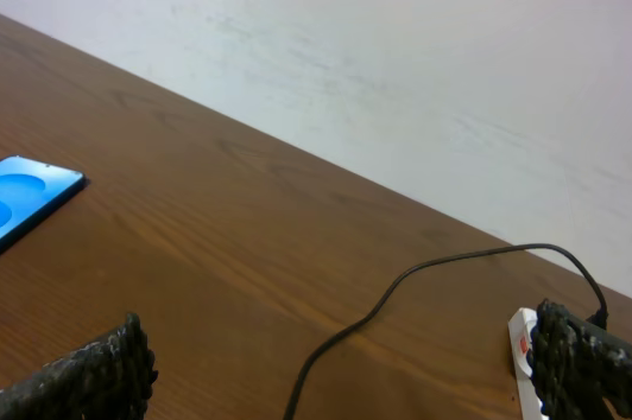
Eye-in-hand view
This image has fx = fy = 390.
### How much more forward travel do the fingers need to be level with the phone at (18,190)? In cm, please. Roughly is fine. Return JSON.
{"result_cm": 24}

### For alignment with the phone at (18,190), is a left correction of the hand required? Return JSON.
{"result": true}

